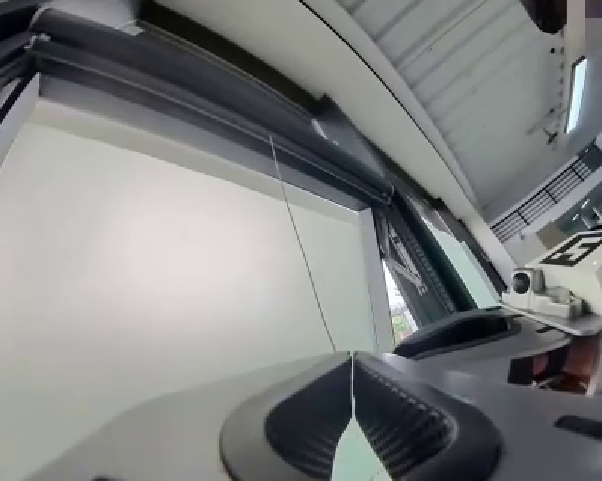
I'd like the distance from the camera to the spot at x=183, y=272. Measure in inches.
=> 13.4
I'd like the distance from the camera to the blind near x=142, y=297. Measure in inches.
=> 11.6
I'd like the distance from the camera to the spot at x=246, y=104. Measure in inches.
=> 13.8
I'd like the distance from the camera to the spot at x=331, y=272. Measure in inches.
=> 21.4
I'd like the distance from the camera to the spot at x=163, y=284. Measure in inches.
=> 12.5
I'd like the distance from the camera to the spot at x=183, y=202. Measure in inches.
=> 14.5
